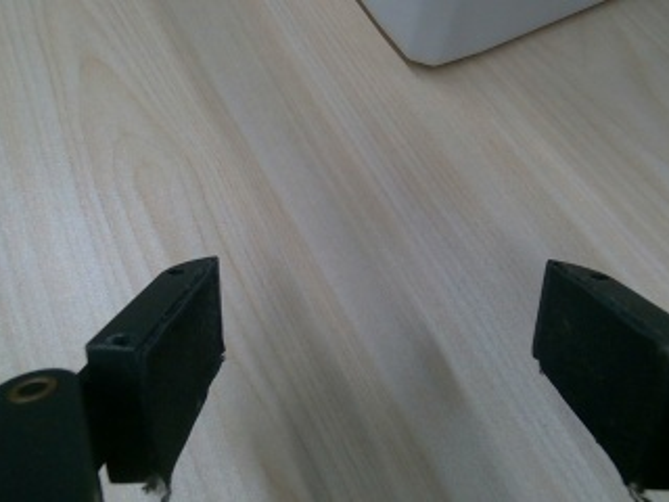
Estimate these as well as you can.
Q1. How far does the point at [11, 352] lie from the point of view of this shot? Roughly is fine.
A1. 13 cm

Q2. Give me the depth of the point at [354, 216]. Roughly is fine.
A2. 15 cm

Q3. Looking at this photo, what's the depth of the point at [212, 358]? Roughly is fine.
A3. 9 cm

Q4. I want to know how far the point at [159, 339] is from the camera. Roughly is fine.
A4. 7 cm

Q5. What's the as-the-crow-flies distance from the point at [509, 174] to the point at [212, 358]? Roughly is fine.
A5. 12 cm

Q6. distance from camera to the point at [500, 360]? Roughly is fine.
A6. 13 cm

